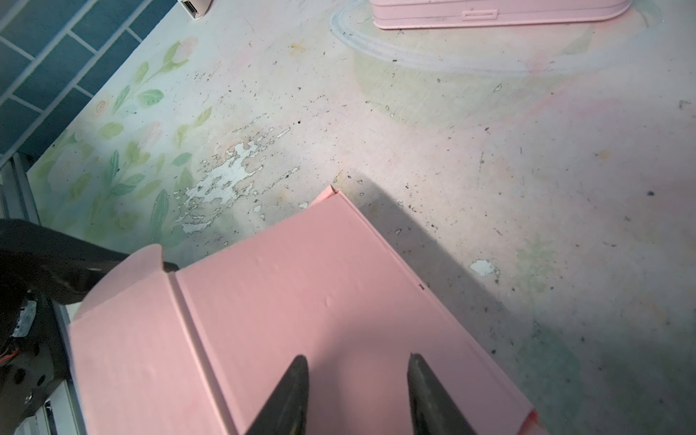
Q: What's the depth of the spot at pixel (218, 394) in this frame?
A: Approx. 9.2 centimeters
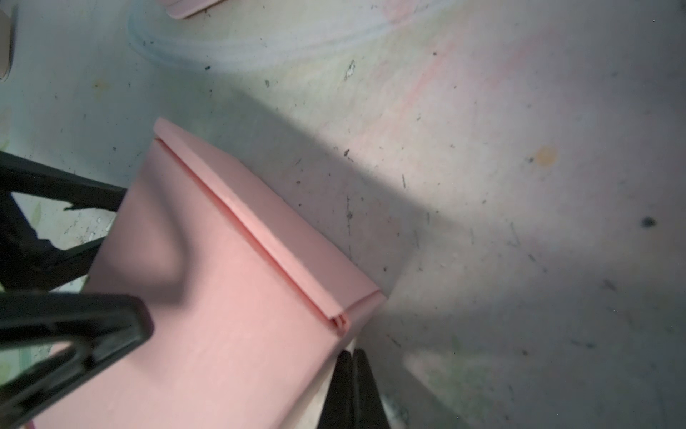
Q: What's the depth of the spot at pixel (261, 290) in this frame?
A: Approx. 7.1 centimeters
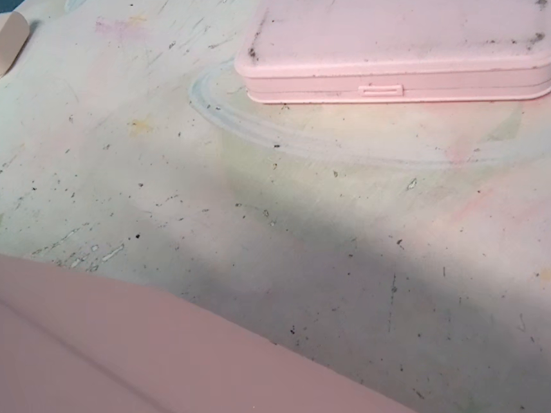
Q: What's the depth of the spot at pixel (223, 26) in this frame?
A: Approx. 40.2 centimeters
